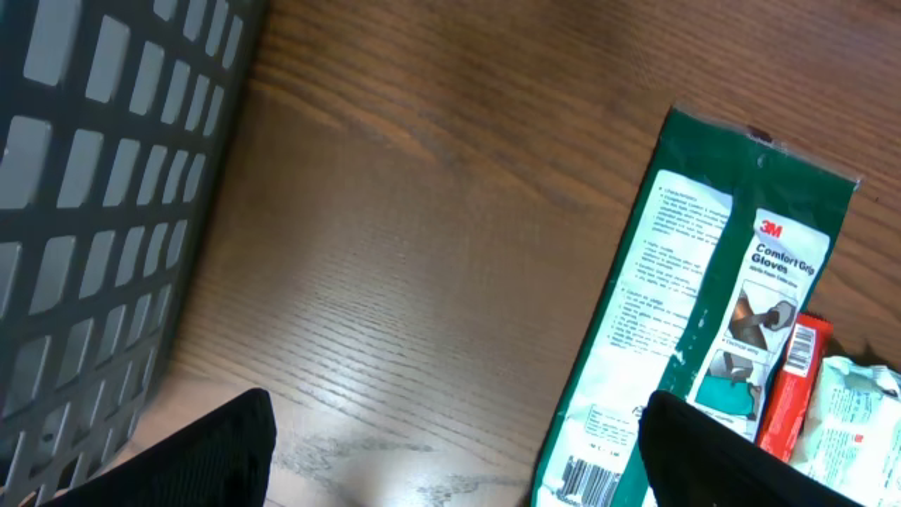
fingertip move to the grey basket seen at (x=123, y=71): 4.3 inches left, 2.4 inches up, 3.6 inches forward
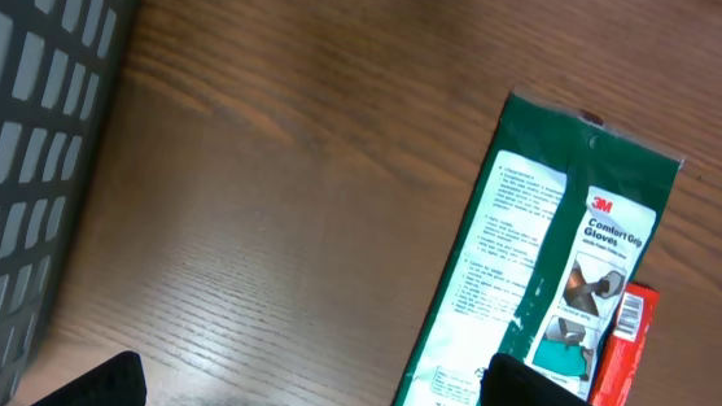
fingertip move to the grey basket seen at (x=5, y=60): 4.4 inches left, 2.4 inches up, 3.6 inches forward
